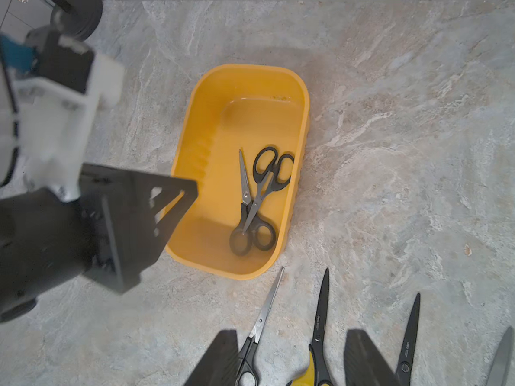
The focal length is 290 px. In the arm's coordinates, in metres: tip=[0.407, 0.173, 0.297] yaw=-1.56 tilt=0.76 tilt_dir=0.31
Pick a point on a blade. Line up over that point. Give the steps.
Blade: at (269, 300)
Spot straight below the gripper: (352, 281)
Offset right in the picture ≈ -0.108 m
Offset up in the picture ≈ -0.026 m
Picture right, in the arm's axes = (cos(yaw), sin(yaw)) = (cos(-1.56), sin(-1.56)) = (0.011, -1.000)
Picture up, in the arm's axes = (-sin(yaw), cos(yaw)) = (1.000, 0.011)
Move = offset right × picture right + offset up × picture up = -0.108 × (0.011, -1.000) + (-0.026) × (1.000, 0.011) = (-0.027, 0.108) m
Target = tip + move = (0.407, 0.173) + (-0.027, 0.108) = (0.380, 0.281) m
Distance to move = √((-0.027)² + 0.108²) = 0.111 m
Lined up already (within 0.02 m)? 0.111 ≥ 0.02, so no
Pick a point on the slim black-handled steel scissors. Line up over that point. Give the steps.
Slim black-handled steel scissors: at (249, 347)
Spot straight below the gripper: (352, 281)
Offset right in the picture ≈ -0.135 m
Offset up in the picture ≈ -0.081 m
Picture right, in the arm's axes = (cos(yaw), sin(yaw)) = (cos(-1.56), sin(-1.56)) = (0.011, -1.000)
Picture up, in the arm's axes = (-sin(yaw), cos(yaw)) = (1.000, 0.011)
Move = offset right × picture right + offset up × picture up = -0.135 × (0.011, -1.000) + (-0.081) × (1.000, 0.011) = (-0.082, 0.134) m
Target = tip + move = (0.407, 0.173) + (-0.082, 0.134) = (0.325, 0.307) m
Distance to move = √((-0.082)² + 0.134²) = 0.157 m
Lined up already (within 0.02 m)? 0.157 ≥ 0.02, so no
